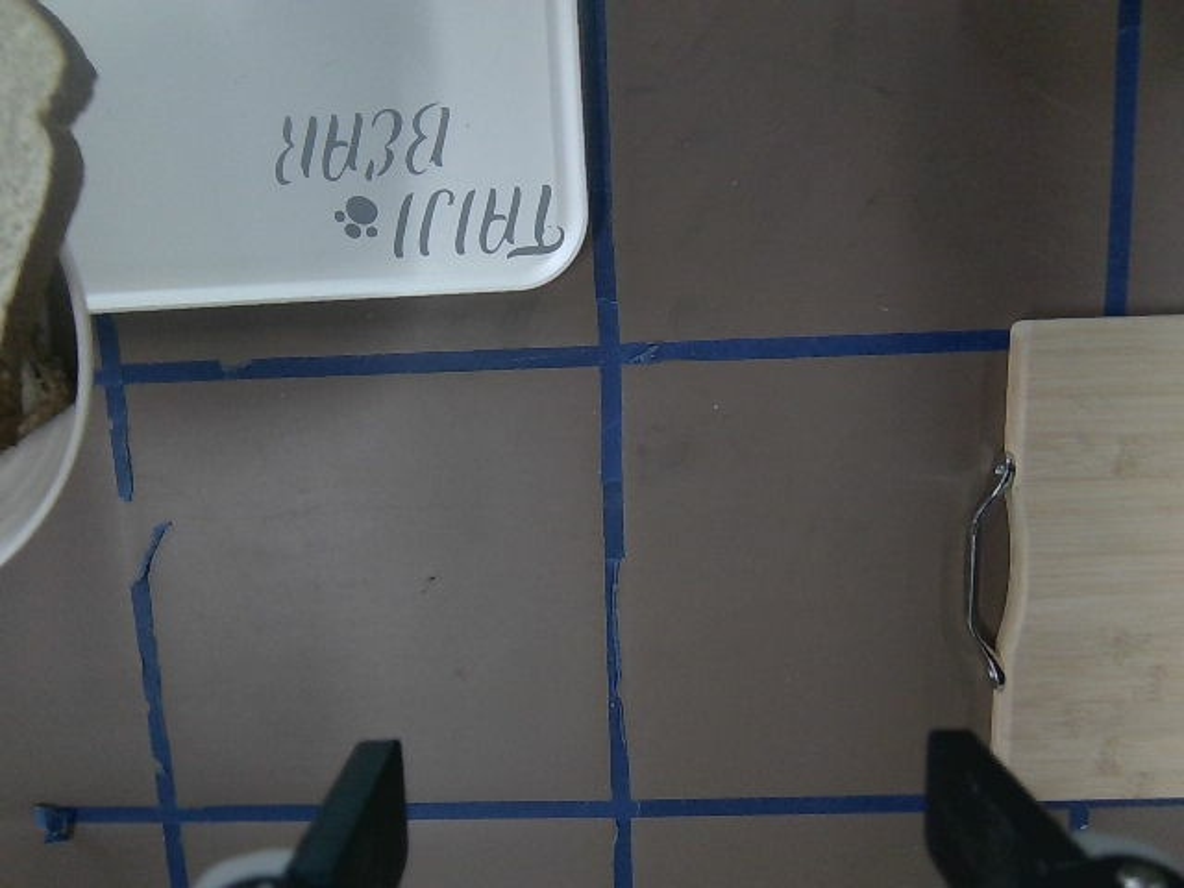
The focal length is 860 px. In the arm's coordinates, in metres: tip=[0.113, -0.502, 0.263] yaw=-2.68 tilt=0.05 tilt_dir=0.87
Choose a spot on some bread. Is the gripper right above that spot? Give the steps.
Bread: pixel (47, 74)
Going straight down, the gripper lands at: (645, 501)
Gap right in the picture ≈ -0.166 m
Gap up in the picture ≈ 0.155 m
Picture right, in the arm's axes = (cos(yaw), sin(yaw)) = (cos(-2.68), sin(-2.68)) = (-0.895, -0.445)
Picture up, in the arm's axes = (-sin(yaw), cos(yaw)) = (0.445, -0.895)
Move = gap right × picture right + gap up × picture up = -0.166 × (-0.895, -0.445) + 0.155 × (0.445, -0.895) = (0.218, -0.065) m
Goal = tip + move = (0.113, -0.502) + (0.218, -0.065) = (0.331, -0.567) m
Distance to move = √(0.218² + (-0.065)²) = 0.227 m
Lined up (within 0.02 m)? 0.227 ≥ 0.02, so no
